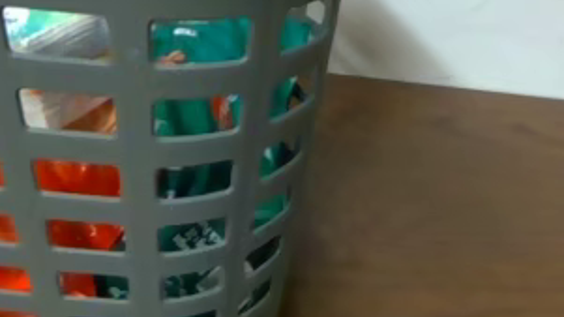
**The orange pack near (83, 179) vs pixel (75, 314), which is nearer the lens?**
The orange pack near (83, 179)

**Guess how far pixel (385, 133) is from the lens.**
53.8 cm

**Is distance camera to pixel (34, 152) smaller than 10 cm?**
Nope

